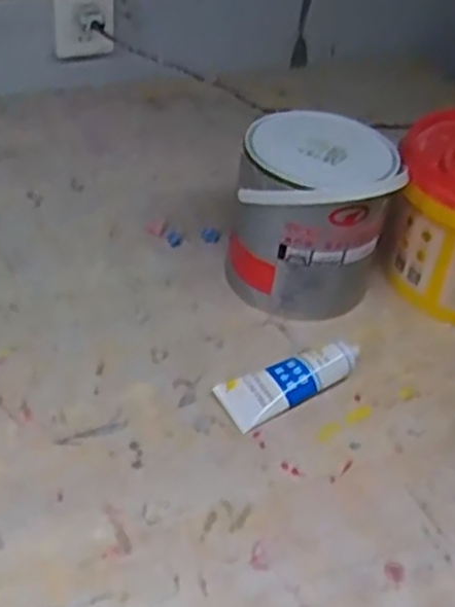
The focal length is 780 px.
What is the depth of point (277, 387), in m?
0.710
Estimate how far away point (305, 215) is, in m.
0.744
